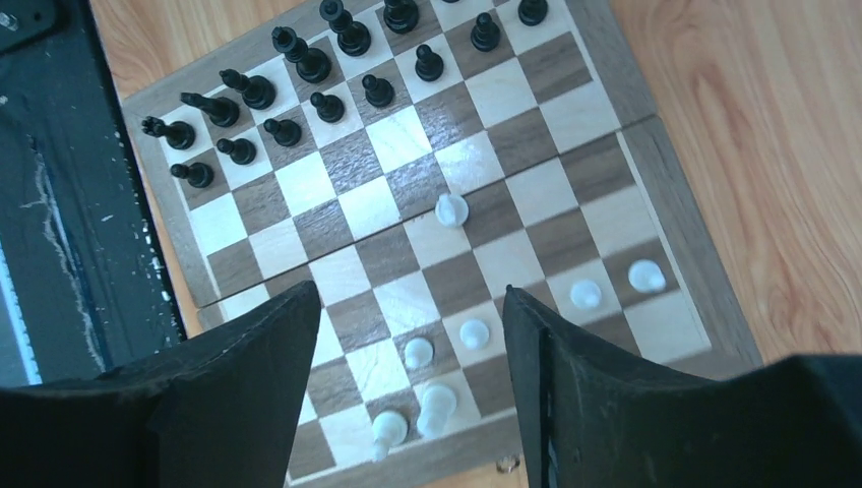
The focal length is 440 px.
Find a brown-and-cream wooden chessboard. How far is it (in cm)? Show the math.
Position in the image: (531, 134)
Opposite edges: (203, 321), (664, 128)
Size in pixels = √((664 − 203)² + (321 − 128)²) = 500 px
True size ≈ 28.6 cm
Depth = focal length × true size / size in pixels = 440 × 28.6 / 500 = 25.2 cm
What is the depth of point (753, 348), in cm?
21.9
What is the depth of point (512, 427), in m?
0.240
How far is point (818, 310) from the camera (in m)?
0.236
